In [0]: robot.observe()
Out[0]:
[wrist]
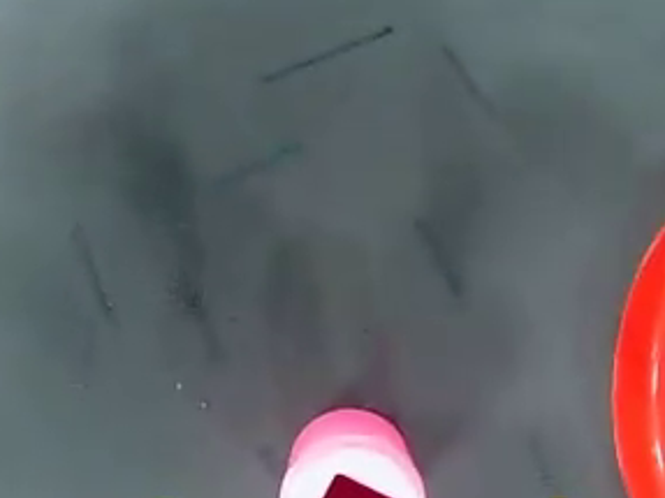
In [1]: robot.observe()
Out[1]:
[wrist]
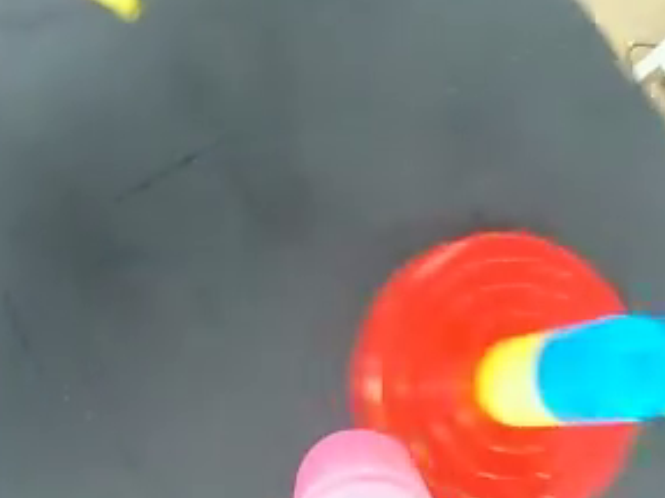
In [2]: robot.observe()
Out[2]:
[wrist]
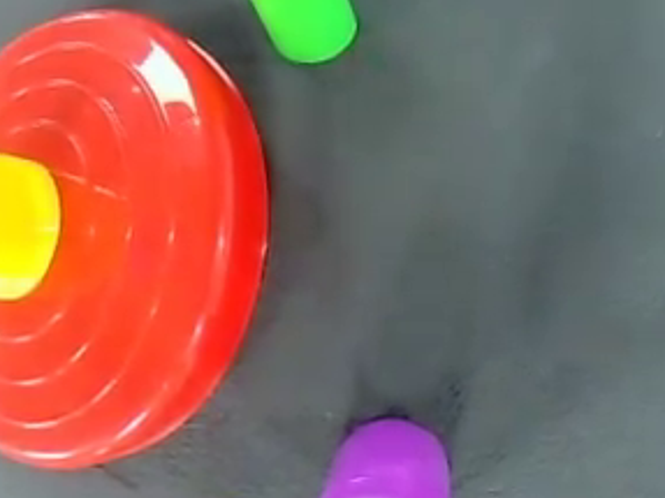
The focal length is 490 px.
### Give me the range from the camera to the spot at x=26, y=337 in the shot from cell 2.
I'd say 14.0 centimetres.

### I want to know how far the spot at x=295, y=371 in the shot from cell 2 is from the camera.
Somewhere near 14.8 centimetres.

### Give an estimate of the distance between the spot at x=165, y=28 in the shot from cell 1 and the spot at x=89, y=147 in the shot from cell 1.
I'd say 9.9 centimetres.

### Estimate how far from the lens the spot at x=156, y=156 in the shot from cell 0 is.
The camera is 17.3 centimetres from the spot at x=156, y=156 in the shot from cell 0.

